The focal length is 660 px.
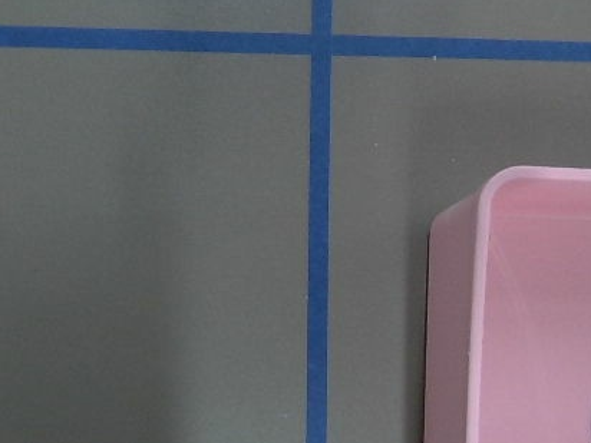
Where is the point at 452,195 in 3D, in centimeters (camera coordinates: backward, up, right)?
(-33.2, 1.3, 7.9)

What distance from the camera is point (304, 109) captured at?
1.081 feet

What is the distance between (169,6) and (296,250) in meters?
0.134

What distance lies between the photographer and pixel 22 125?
0.322m

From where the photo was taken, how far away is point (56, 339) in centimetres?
32.1

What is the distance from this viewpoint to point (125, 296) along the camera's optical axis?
323 mm

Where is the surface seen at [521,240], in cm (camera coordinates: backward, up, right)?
(-32.9, -0.9, 11.2)

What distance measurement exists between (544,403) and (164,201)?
0.705ft

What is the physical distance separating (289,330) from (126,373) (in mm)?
82

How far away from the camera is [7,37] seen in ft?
1.060

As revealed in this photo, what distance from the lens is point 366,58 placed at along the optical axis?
332mm

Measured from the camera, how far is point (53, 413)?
32.0 cm

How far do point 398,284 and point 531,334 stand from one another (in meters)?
0.072

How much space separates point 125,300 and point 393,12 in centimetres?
19.4

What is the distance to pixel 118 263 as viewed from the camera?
0.323m

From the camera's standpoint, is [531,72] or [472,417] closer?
[472,417]

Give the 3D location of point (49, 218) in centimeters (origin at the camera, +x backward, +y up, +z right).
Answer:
(-32.2, 0.1, -11.9)

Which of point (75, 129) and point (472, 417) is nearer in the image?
point (472, 417)

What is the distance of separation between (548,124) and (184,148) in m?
0.183

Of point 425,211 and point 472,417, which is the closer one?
point 472,417

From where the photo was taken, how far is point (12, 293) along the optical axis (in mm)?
320
